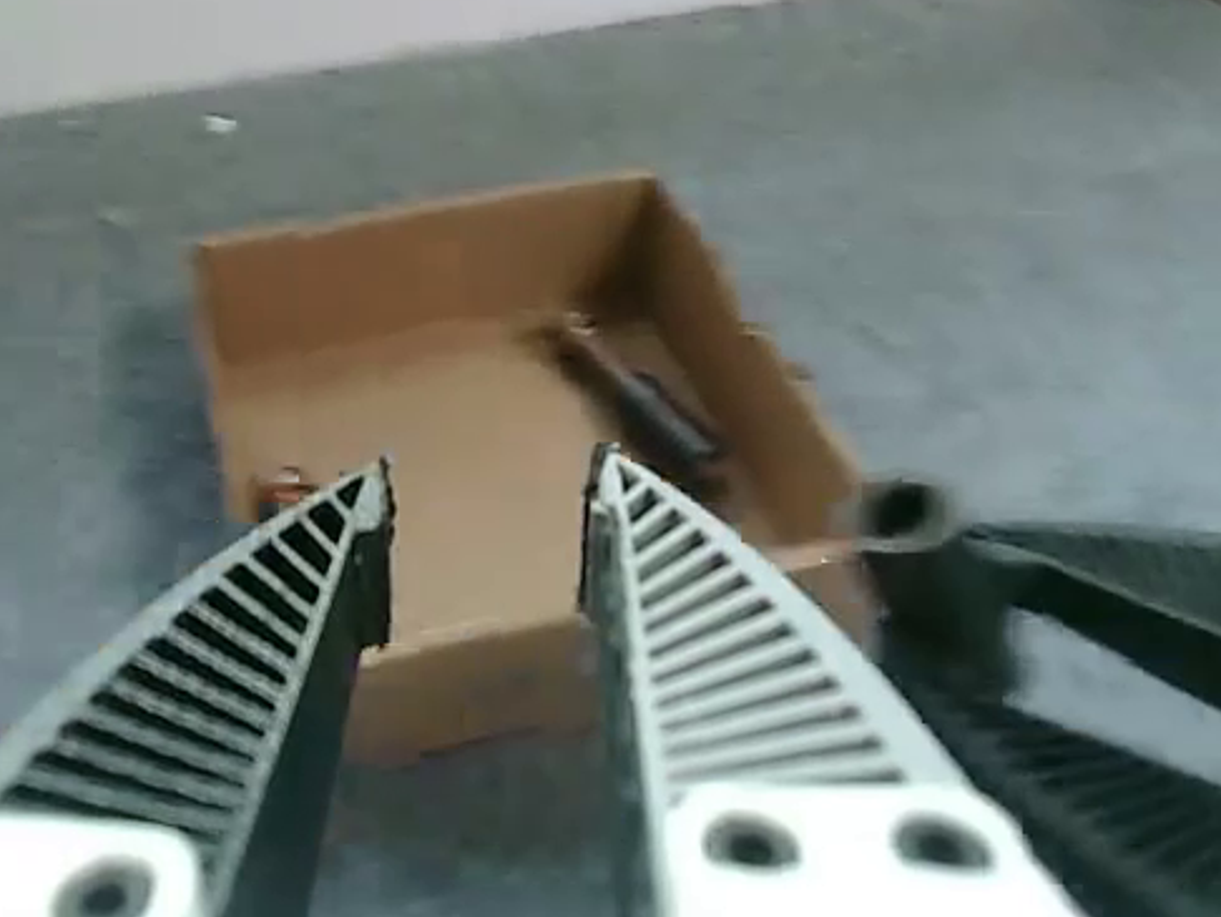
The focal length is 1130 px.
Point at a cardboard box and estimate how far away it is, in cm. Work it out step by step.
Position in the image: (368, 335)
Opposite edges: (489, 194), (582, 724)
Size in pixels = sqrt((582 - 489)**2 + (724 - 194)**2) = 538 px
True size ~ 16.4 cm
Depth = focal length * true size / size in pixels = 1130 * 16.4 / 538 = 34.4 cm
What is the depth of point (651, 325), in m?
0.386
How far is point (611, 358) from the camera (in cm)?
35.8
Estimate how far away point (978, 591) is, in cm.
15.6
